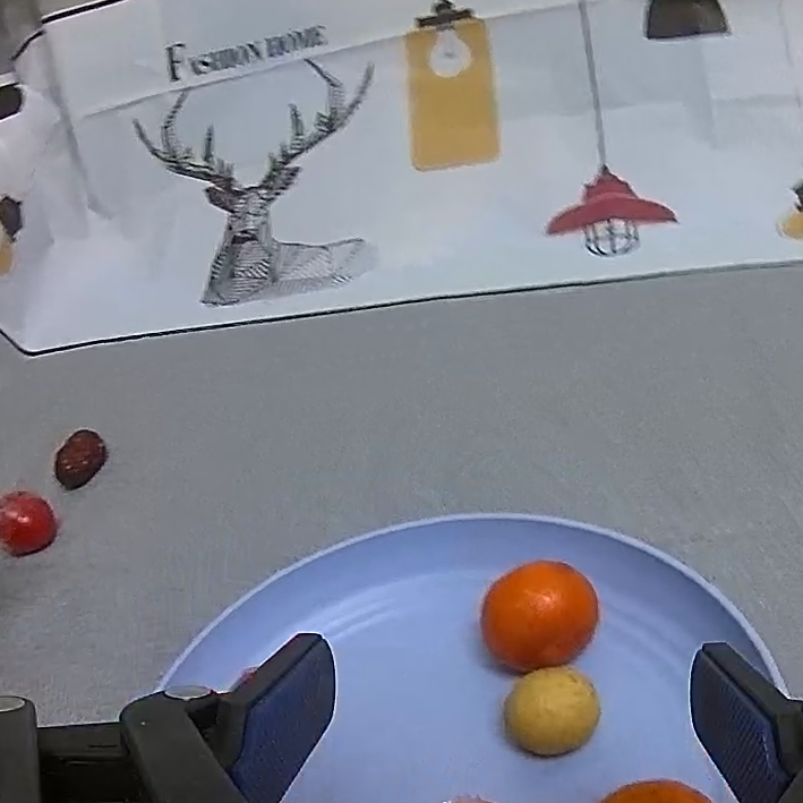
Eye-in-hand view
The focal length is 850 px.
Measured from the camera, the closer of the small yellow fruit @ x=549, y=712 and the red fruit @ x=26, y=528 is the small yellow fruit.
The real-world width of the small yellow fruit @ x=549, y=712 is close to 2.8 cm.
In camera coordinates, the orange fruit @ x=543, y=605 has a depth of 26.0 cm.
